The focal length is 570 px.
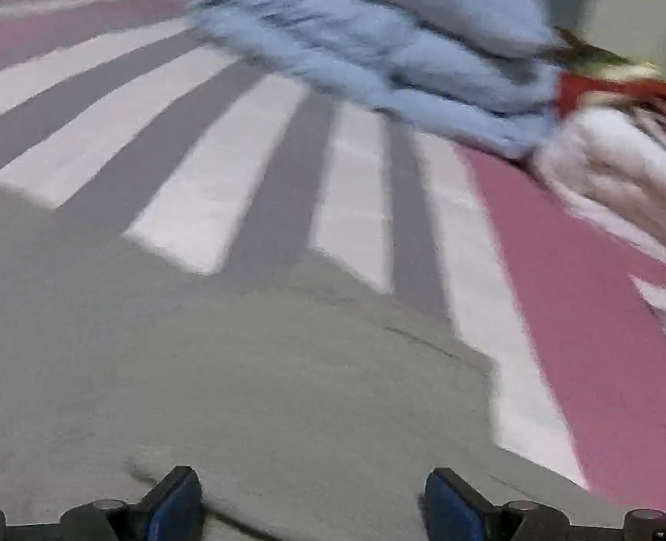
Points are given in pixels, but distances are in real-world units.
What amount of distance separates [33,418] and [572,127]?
78.2 centimetres

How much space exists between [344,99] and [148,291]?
0.551m

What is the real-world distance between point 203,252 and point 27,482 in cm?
16.1

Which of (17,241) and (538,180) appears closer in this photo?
(17,241)

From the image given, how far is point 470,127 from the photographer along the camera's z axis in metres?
0.788

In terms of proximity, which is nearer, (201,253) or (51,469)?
(51,469)

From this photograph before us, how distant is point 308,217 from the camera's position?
0.362m

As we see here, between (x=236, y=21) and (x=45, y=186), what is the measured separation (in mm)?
559

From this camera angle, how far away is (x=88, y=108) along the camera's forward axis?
388 millimetres

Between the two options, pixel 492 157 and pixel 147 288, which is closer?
pixel 147 288

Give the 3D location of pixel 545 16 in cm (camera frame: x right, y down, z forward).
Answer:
(30.6, -37.7, 73.0)

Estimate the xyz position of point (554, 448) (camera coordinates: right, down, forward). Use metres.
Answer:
(0.112, 0.087, 0.261)

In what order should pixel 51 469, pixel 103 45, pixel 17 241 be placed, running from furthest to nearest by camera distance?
pixel 103 45
pixel 17 241
pixel 51 469

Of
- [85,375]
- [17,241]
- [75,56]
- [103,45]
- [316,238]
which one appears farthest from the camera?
[103,45]

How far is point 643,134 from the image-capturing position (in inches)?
28.24

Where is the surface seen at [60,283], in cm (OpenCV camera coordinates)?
(-11.2, 0.3, 21.7)

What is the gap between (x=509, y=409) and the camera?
0.897 feet

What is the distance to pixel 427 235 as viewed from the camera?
425mm

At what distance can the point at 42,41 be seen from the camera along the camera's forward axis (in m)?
0.503

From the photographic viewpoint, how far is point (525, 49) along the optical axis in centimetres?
72.9

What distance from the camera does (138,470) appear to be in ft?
0.467

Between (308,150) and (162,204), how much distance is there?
0.194m

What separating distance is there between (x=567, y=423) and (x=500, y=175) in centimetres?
48.3
